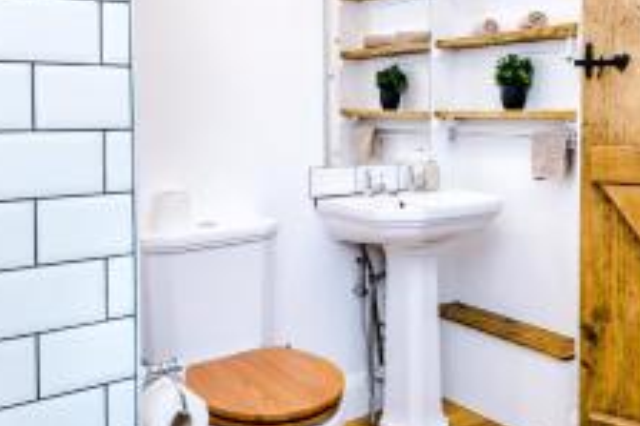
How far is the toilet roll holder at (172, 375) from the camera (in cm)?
141.9
